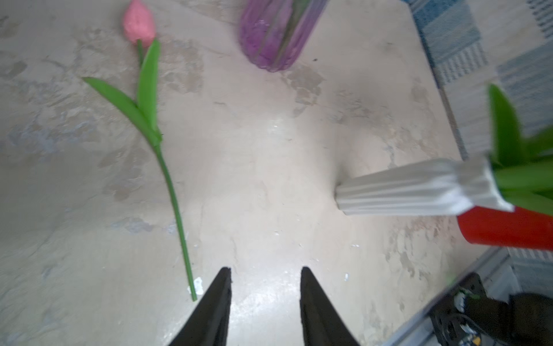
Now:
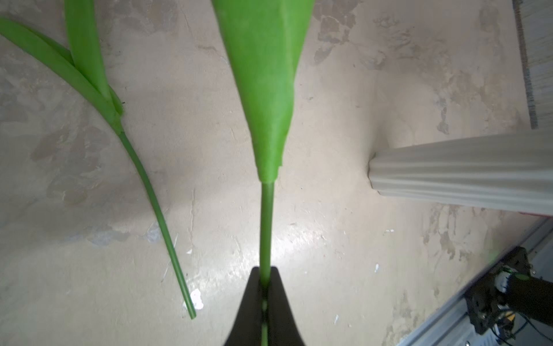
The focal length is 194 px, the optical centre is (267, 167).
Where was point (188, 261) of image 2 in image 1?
[195, 252]
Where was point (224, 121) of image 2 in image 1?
[228, 151]
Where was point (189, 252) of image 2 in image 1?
[196, 245]
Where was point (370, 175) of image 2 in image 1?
[336, 198]
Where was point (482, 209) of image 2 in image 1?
[434, 235]
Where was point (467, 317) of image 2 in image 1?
[434, 337]
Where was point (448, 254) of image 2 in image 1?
[409, 272]
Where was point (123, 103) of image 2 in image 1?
[162, 134]
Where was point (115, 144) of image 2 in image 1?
[153, 161]
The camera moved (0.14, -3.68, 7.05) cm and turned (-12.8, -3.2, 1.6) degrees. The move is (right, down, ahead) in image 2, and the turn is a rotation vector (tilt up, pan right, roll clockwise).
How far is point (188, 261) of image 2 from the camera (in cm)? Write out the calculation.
Same point in image 1: (195, 252)
Lens distortion: small, but non-square pixels can throw off triangulation
Depth ≈ 17.4 cm
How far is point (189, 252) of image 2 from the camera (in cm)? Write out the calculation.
Same point in image 1: (196, 245)
Lens distortion: small, but non-square pixels can throw off triangulation
Depth ≈ 17.5 cm
